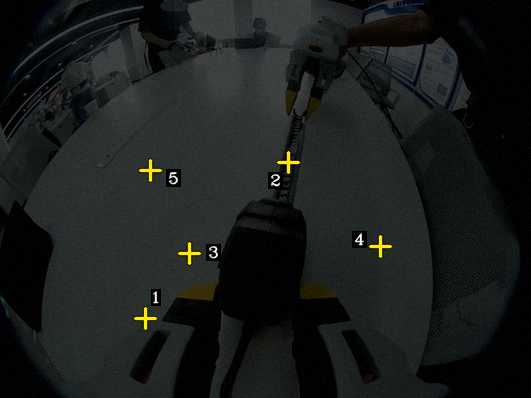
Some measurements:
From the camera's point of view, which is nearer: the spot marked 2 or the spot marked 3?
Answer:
the spot marked 3
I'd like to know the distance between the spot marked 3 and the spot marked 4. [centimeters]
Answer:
21.3 centimetres
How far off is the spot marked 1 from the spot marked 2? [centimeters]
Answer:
25.3 centimetres
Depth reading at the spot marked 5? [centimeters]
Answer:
22.9 centimetres
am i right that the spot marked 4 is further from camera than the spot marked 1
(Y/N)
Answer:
Y
